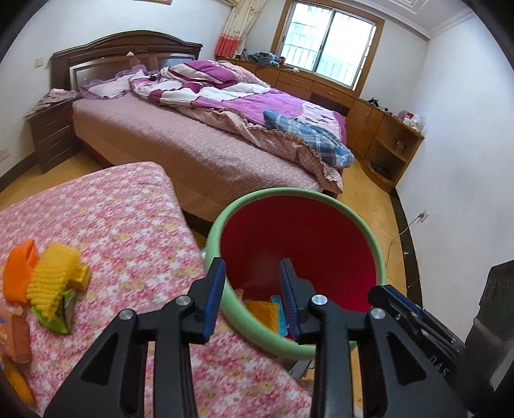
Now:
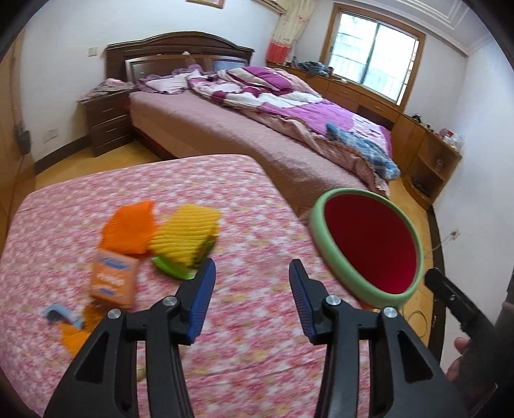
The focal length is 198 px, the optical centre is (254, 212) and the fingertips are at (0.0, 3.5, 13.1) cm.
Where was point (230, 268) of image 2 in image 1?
[100, 319]
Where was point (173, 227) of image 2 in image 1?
[40, 274]
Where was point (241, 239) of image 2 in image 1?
[114, 280]
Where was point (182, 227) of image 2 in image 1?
[46, 274]
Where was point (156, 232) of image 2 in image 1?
[31, 279]
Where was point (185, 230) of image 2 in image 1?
[47, 277]
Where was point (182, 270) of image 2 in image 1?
[53, 323]
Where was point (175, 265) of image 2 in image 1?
[44, 318]
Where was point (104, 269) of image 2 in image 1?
out of view
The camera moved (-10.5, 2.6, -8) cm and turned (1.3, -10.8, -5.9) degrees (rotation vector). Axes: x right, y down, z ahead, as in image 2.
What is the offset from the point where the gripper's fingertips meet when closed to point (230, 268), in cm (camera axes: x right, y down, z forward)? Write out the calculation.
Same point in image 1: (100, 319)
Lens distortion: too large to triangulate
Depth ≈ 22.9 cm
Right of the camera ≈ -2.9 cm
Down from the camera ≈ 6.6 cm
From the fingertips = (right, down, depth) - fingertips = (-2.9, 6.6, 22.9) - (0.0, 3.5, 13.1) = (-2.9, 3.1, 9.8) cm
Would closing now pinch that exact spot? no
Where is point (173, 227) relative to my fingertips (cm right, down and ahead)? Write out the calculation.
Same point in image 1: (40, 274)
Lens distortion: too large to triangulate
Depth ≈ 21.5 cm
Right of the camera ≈ -9.4 cm
Down from the camera ≈ 1.7 cm
From the fingertips = (right, down, depth) - fingertips = (-9.4, 1.7, 21.5) - (0.0, 3.5, 13.1) = (-9.4, -1.8, 8.4) cm
Would closing now pinch that exact spot? no
